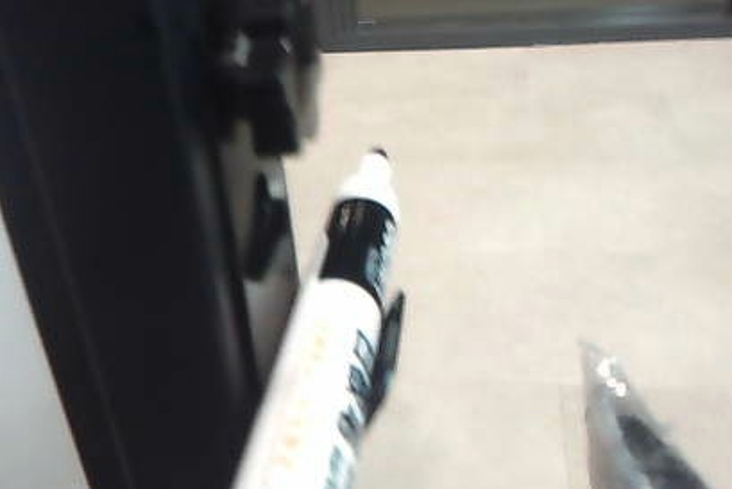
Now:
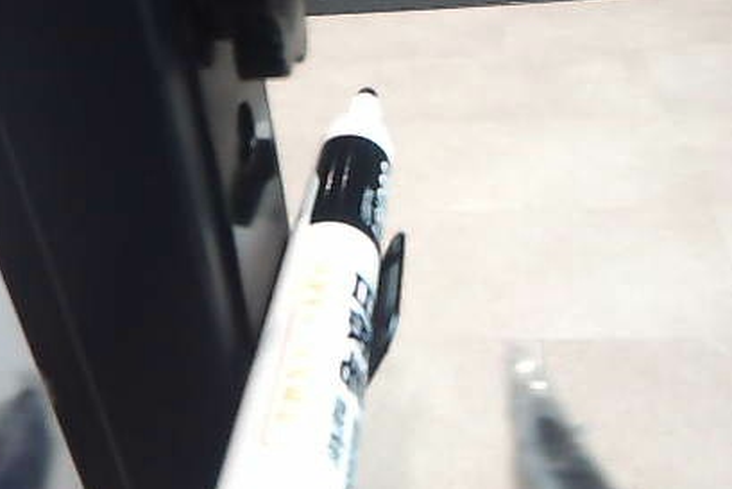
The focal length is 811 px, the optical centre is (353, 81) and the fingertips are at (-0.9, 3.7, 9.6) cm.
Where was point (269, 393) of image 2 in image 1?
[271, 439]
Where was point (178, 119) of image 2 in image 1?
[199, 185]
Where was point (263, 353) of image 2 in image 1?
[268, 401]
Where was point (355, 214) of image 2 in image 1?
[360, 272]
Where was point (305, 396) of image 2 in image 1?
[304, 444]
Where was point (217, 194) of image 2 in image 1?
[231, 250]
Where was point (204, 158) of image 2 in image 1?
[221, 219]
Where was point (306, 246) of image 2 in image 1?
[313, 302]
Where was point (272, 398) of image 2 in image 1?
[274, 444]
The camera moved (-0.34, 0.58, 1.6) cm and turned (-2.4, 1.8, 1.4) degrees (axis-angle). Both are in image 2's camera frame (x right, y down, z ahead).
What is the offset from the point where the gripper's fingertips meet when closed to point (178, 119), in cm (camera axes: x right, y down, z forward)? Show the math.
Match in image 1: (199, 185)
Lens distortion: small
With the camera's turn undone = (199, 185) rotated by (2.4, -1.8, -1.4) degrees = (175, 155)
Parallax in y = 155 − 119 = 36 px
Pixels from centre = 155 − 81 = 74 px
Depth = (focal length × move down − pixels from centre × move ahead) / parallax = (811 × 0.58 − 74 × 1.6) / 36 = (470.38 − 118.4) / 36 = 351.98 / 36 = 9.8 cm
Right of the camera = (x − centre x) × depth / focal length = (178 − 353) × 9.8 / 811 = -2.1 cm
Down from the camera = (y − centre y) × depth / focal length = (119 − 81) × 9.8 / 811 = 0.5 cm
Offset = (right, down, depth) − fingertips = (-2.1, 0.5, 9.8) − (-0.9, 3.7, 9.6) = (-1.2, -3.2, 0.2) cm
Is that point where the fingertips would close? no
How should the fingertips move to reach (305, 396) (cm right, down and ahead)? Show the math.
Match in image 1: (304, 444)
Lens distortion: small
With the camera's turn undone = (304, 444) rotated by (2.4, -1.8, -1.4) degrees = (288, 406)
Parallax in x = 288 − 305 = -17 px
Pixels from centre = 288 − 353 = -65 px
Depth = (focal length × move right − pixels from centre × move ahead) / parallax = (811 × (-0.34) − (-65) × 1.6) / (-17) = (-275.74 − (-104)) / (-17) = -171.74 / (-17) = 10.1 cm
Right of the camera = (x − centre x) × depth / focal length = (305 − 353) × 10.1 / 811 = -0.6 cm
Down from the camera = (y − centre y) × depth / focal length = (396 − 81) × 10.1 / 811 = 3.9 cm
Offset = (right, down, depth) − fingertips = (-0.6, 3.9, 10.1) − (-0.9, 3.7, 9.6) = (0.3, 0.2, 0.5) cm
Is that point where the fingertips would close? yes
